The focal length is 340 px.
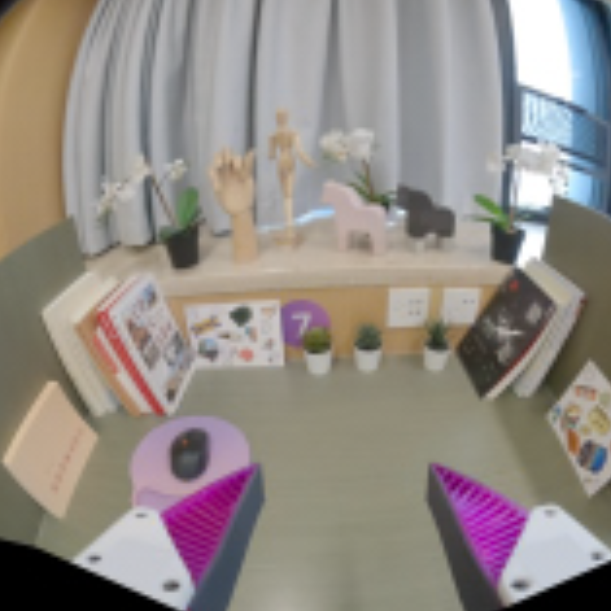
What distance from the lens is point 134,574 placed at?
5.9 cm

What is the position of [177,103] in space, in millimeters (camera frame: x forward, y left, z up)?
(852, 407, 628)

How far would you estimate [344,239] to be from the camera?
2.411 ft

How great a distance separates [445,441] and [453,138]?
0.823 meters

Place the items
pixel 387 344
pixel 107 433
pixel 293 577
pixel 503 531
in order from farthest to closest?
pixel 387 344 > pixel 107 433 > pixel 293 577 > pixel 503 531

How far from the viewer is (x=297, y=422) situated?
1.962 feet

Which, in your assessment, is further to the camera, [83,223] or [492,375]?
[83,223]

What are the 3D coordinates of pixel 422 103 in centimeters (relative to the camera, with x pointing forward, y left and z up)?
(83.0, -32.2, 60.7)

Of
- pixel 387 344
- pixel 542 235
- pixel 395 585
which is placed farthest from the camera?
pixel 542 235

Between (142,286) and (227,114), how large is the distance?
0.522 m

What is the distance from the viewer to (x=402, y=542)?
0.367m

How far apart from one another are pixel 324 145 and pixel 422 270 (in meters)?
0.350

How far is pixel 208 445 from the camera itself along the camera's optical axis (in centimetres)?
53.7

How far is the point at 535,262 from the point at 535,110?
2.757 ft

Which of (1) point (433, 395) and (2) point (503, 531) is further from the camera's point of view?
(1) point (433, 395)

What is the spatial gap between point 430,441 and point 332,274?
36.6 cm

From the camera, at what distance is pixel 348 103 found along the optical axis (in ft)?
2.796

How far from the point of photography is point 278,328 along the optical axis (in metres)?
0.720

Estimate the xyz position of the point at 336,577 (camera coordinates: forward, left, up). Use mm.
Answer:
(332, -31, -347)

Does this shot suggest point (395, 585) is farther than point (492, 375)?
No

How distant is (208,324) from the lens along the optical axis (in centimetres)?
72.4

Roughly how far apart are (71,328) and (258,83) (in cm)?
76.3

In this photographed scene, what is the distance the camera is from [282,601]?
0.997 ft
